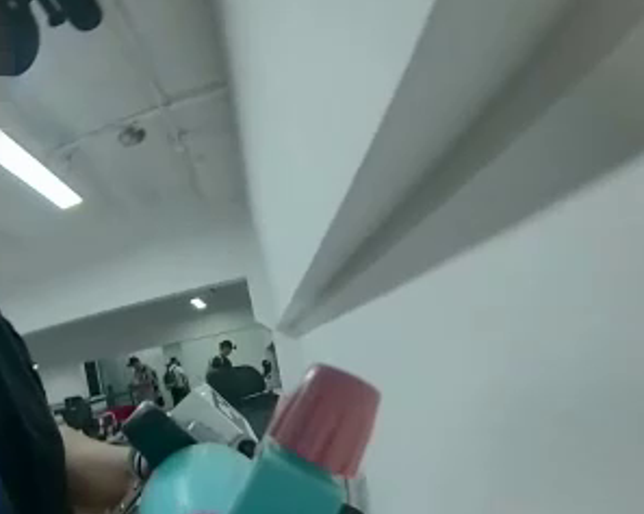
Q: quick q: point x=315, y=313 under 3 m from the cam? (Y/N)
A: Y.
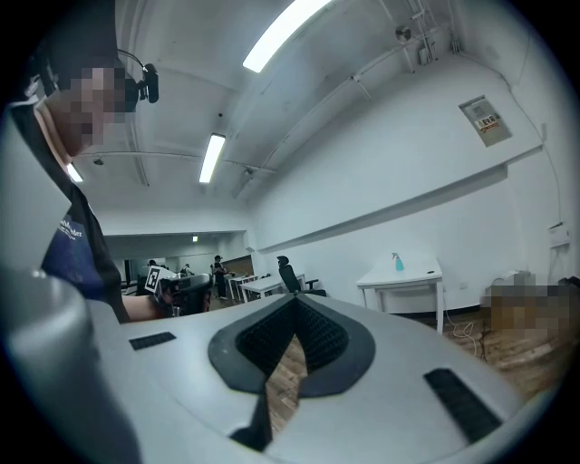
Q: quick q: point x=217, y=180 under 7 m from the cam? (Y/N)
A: Y.
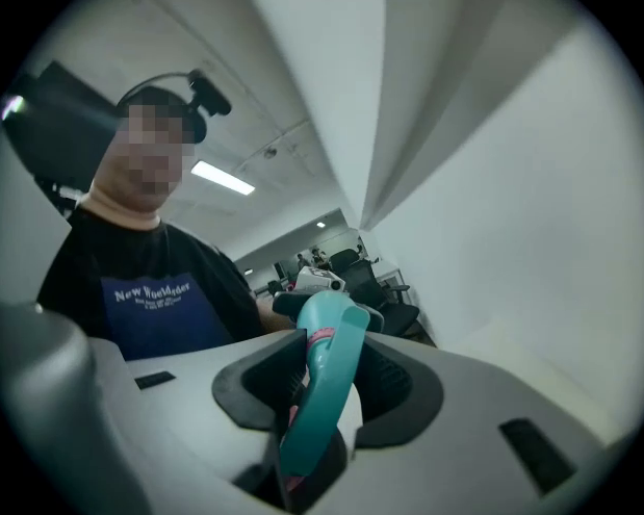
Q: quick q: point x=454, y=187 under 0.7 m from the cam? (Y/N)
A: Y.
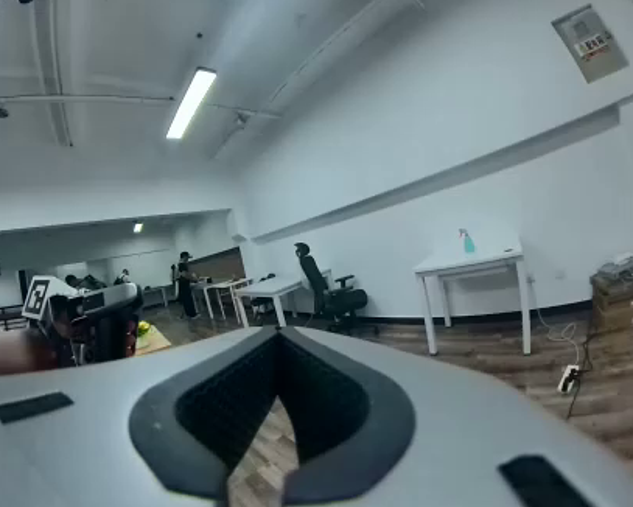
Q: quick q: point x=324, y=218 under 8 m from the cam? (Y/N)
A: Y.
